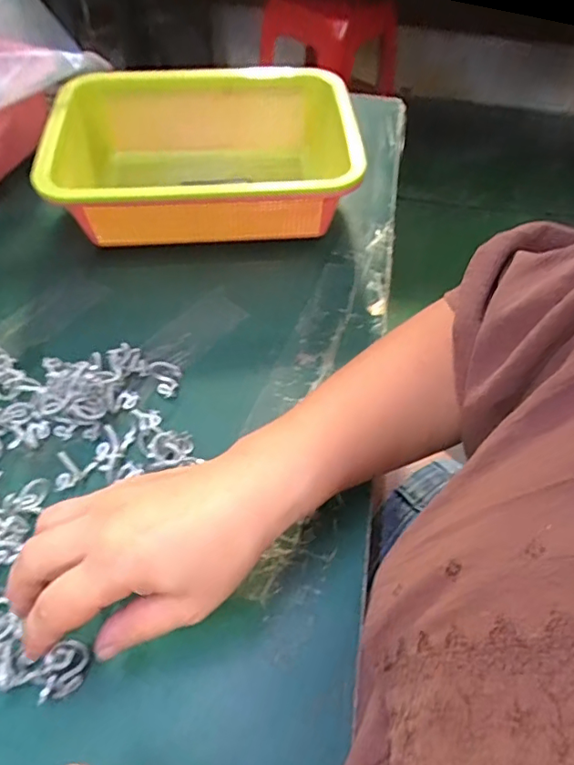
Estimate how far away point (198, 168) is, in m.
0.440
